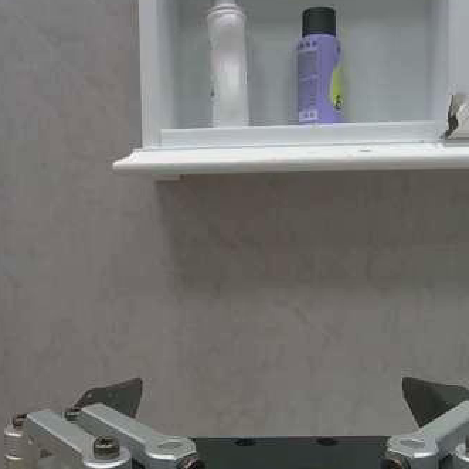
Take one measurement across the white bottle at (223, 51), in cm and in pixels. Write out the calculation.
True span ~ 3.5 cm
Opposite edges: (210, 52), (245, 51)
Apparent span = sqrt((245 - 210)**2 + (52 - 51)**2) = 35 px
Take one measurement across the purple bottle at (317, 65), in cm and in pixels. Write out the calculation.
True span ~ 4.2 cm
Opposite edges: (296, 65), (339, 65)
Apparent span = 339 - 296 = 43 px
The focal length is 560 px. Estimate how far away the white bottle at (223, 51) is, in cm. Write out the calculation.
Distance from the camera = focal length * true span / apparent span = 560 * 3.5 / 35 = 56.0 cm
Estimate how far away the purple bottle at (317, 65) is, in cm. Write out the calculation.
Distance from the camera = focal length * true span / apparent span = 560 * 4.2 / 43 = 54.7 cm
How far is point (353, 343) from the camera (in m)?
0.622
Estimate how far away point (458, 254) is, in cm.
59.7
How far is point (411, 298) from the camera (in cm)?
60.8
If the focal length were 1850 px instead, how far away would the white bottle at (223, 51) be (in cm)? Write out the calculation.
Distance from the camera = focal length * true span / apparent span = 1850 * 3.5 / 35 = 185.0 cm
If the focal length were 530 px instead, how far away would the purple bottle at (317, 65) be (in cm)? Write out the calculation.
Distance from the camera = focal length * true span / apparent span = 530 * 4.2 / 43 = 51.8 cm
